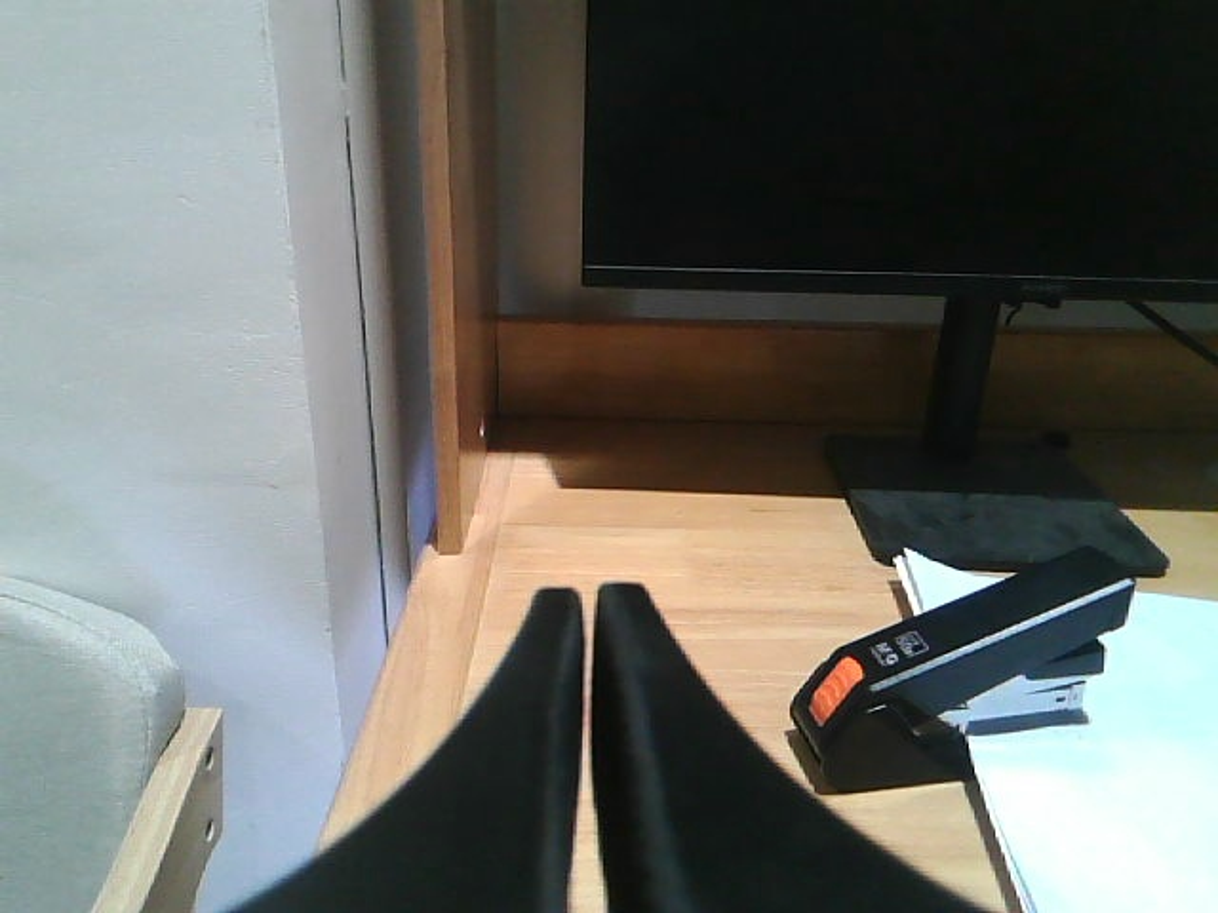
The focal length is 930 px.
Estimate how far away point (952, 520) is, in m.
0.583
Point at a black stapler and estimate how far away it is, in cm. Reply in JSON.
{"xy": [878, 712], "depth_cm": 38.3}
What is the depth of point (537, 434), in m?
0.705
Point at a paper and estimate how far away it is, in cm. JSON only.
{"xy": [1100, 807], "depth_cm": 37.9}
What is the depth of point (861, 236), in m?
0.525
